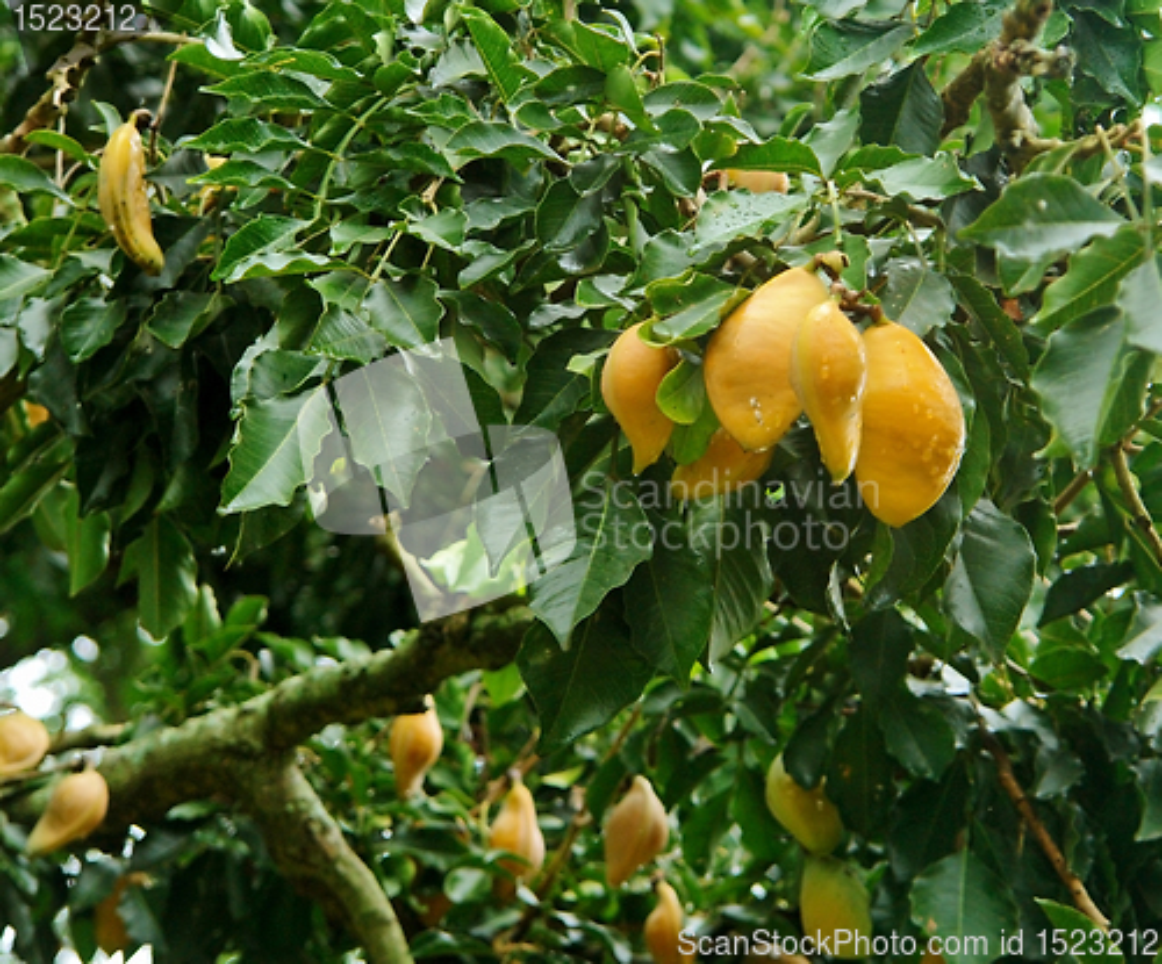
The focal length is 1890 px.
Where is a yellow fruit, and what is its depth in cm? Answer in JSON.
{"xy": [907, 426], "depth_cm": 88.0}
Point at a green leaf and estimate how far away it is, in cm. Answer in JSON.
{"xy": [593, 558], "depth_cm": 96.9}
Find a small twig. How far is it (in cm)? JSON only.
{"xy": [1039, 830], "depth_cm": 137.6}
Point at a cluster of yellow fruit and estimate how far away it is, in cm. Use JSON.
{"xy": [793, 379], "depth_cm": 87.2}
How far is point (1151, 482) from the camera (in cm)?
133.4
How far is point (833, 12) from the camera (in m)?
1.09
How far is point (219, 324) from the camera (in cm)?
122.9
